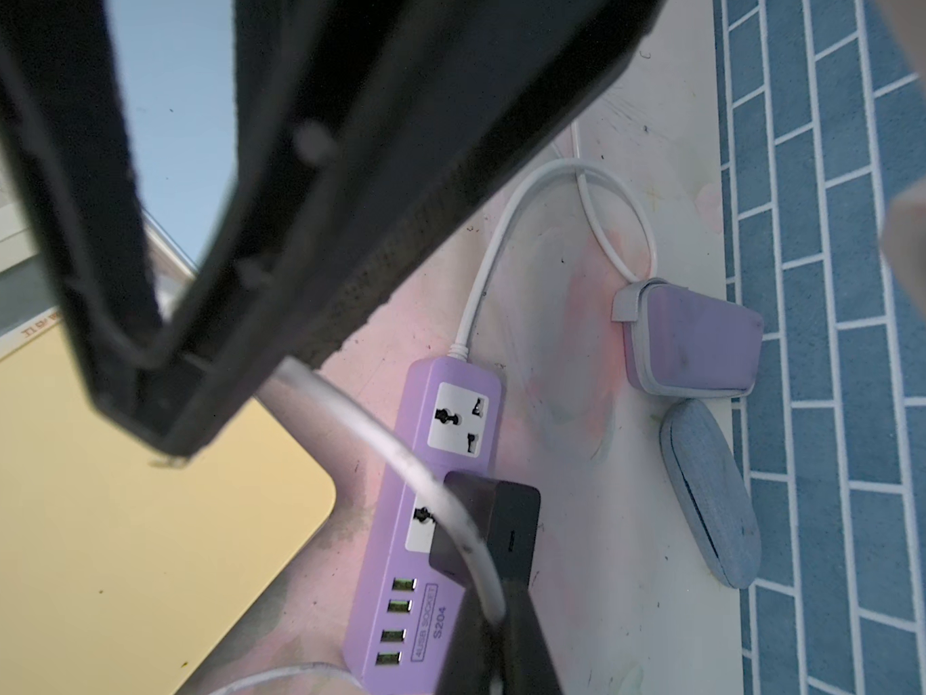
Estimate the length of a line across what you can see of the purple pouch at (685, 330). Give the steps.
Actual span ≈ 8.4 cm
Edge pixels: (676, 396), (692, 291)
Span in the image = √((692 - 676)² + (396 - 291)²) = 106 px
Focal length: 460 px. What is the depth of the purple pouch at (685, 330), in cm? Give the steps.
Depth = focal length · actual span / span in the image = 460 · 8.4 / 106 = 36.5 cm
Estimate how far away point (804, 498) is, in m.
0.41
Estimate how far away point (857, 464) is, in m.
0.38
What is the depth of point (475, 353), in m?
0.31
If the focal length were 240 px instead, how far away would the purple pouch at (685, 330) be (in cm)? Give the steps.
Depth = focal length · actual span / span in the image = 240 · 8.4 / 106 = 19.0 cm
